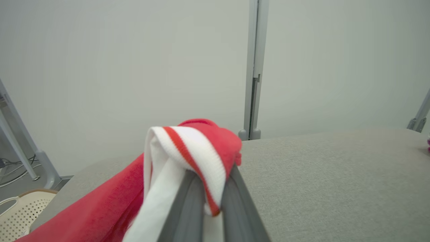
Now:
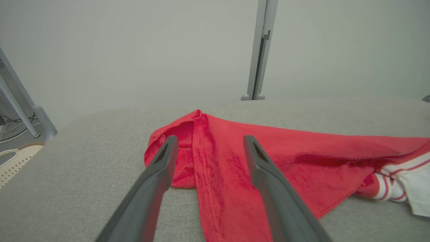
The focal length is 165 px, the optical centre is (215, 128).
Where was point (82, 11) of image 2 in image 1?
[90, 66]
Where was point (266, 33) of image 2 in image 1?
[256, 76]
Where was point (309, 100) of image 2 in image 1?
[302, 139]
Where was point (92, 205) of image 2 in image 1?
out of view
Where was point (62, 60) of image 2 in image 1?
[68, 108]
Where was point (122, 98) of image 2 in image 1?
[124, 140]
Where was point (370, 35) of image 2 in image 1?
[350, 71]
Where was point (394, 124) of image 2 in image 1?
[383, 160]
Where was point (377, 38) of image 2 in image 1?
[357, 73]
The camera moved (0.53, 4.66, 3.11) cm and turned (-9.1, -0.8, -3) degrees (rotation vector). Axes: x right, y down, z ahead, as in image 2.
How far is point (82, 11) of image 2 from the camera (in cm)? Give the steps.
In image 1: (90, 66)
Lens distortion: too large to triangulate
Depth by eye ~ 53.7 cm
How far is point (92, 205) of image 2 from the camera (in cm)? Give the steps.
In image 1: out of view, so can't triangulate
Depth by eye ~ 20.3 cm
